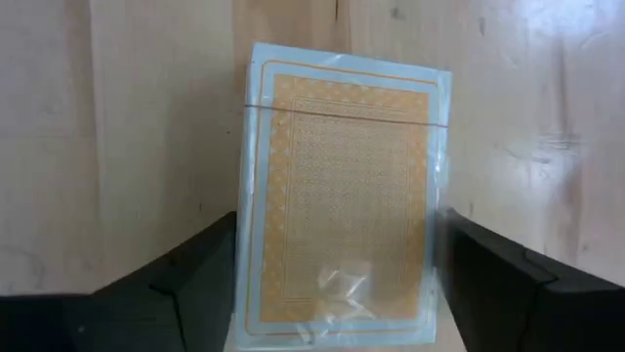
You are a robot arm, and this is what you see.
Looking through the camera, the spot at (406, 323) is about 8.5 cm away.
The flat orange-patterned card box at (336, 191) lies at a distance from the spot at (245, 44) of about 5.2 cm.
The camera's distance to the spot at (461, 191) comes out to 11.5 cm.
Along the camera's viewing axis, the flat orange-patterned card box at (336, 191) is 8.2 cm out.
The camera is separated from the spot at (170, 143) by 9.2 cm.
The spot at (286, 157) appears at a camera distance of 7.9 cm.
The spot at (281, 252) appears at a camera distance of 7.9 cm.
